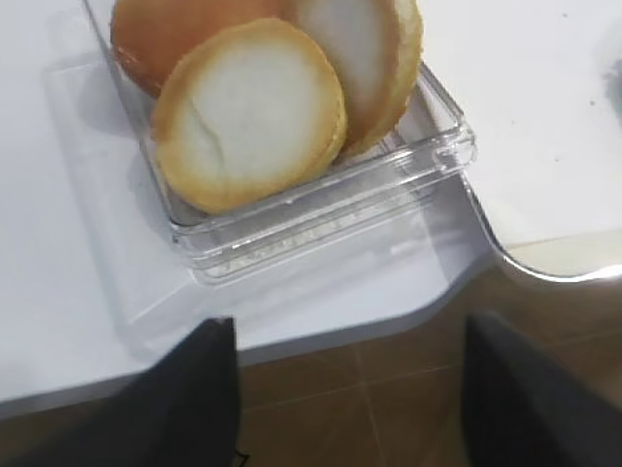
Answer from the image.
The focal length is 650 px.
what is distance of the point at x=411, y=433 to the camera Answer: 107.0 cm
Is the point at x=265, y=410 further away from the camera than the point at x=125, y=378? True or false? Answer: true
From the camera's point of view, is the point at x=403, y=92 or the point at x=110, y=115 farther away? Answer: the point at x=110, y=115
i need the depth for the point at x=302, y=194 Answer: 28.0 cm
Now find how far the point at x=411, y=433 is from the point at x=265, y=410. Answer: 24.9 cm
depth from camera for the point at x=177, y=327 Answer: 29.1 cm
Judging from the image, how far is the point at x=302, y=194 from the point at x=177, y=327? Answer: 8.1 cm
